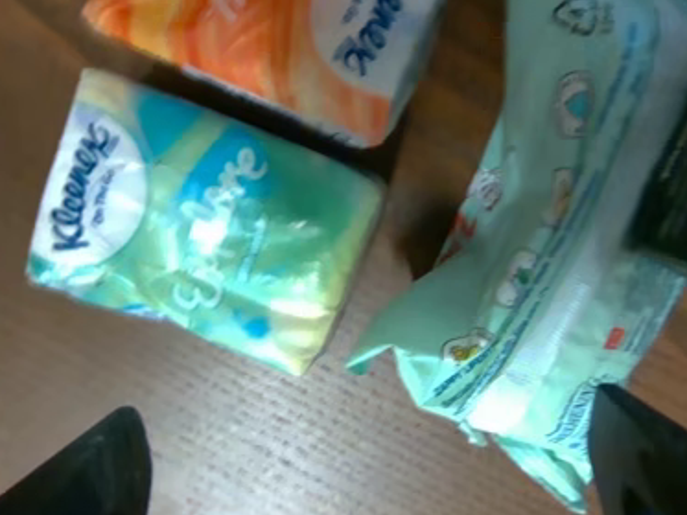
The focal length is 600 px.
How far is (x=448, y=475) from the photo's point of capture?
17.3cm

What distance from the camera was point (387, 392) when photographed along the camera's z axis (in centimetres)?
17.0

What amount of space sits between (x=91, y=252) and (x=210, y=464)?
8.1cm

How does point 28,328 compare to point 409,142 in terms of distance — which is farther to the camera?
point 28,328

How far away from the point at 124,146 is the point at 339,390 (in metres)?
0.09

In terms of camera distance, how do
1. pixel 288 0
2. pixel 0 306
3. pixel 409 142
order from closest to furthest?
pixel 288 0 → pixel 409 142 → pixel 0 306

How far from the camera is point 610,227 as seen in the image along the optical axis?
0.381ft

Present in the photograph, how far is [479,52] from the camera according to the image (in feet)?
0.48

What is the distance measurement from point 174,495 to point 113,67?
126 mm

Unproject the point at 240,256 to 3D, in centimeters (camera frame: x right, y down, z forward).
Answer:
(-2.2, 0.0, 13.2)

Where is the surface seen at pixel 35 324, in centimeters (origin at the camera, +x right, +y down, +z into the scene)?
(-9.0, 2.0, 17.7)

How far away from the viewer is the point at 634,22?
109 millimetres

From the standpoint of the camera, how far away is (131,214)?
0.13 m

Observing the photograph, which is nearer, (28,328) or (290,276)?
(290,276)

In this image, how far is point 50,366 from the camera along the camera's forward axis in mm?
179

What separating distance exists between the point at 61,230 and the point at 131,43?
0.04 m

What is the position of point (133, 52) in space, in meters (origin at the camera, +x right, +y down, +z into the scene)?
(-0.056, -0.055, 0.157)

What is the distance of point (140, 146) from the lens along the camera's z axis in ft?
0.43

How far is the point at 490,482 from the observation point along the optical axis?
0.563 ft

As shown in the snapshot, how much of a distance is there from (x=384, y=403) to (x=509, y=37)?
4.03 inches

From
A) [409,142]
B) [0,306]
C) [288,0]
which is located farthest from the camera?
[0,306]

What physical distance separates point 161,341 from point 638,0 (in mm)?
146
